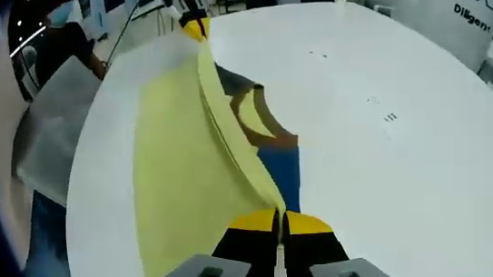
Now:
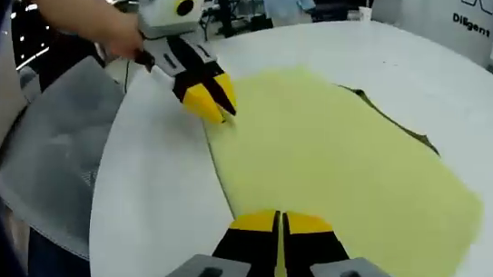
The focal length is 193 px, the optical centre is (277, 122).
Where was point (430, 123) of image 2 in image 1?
[309, 127]
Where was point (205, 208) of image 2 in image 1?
[118, 170]
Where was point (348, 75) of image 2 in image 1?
[257, 69]
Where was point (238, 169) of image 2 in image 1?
[138, 147]
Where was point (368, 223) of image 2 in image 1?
[183, 200]
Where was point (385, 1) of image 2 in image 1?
out of view
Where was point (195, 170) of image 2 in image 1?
[120, 146]
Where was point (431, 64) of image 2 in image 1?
[382, 55]
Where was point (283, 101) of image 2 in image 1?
[186, 96]
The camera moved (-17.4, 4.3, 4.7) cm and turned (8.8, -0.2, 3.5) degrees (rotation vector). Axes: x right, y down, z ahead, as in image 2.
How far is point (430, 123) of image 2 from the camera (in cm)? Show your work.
Match in image 1: (309, 127)
Lens distortion: too large to triangulate
Estimated depth ≈ 21.3 cm
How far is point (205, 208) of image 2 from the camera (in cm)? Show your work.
Match in image 1: (118, 170)
Lens distortion: too large to triangulate
Estimated depth ≈ 15.3 cm
